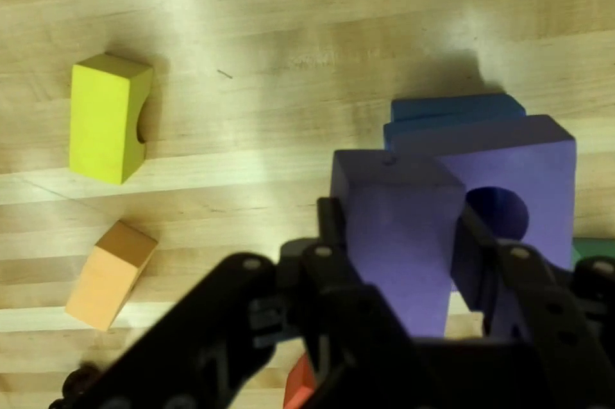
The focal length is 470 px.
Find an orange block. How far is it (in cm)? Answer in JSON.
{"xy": [104, 281], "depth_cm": 35.6}
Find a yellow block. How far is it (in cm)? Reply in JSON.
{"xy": [100, 120], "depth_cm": 29.7}
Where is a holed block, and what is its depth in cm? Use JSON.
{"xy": [546, 185], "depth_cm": 20.2}
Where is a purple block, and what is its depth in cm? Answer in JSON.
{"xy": [402, 248], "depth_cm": 15.4}
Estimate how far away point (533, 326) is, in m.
0.091
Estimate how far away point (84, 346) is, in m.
0.442
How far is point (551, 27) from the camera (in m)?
0.282
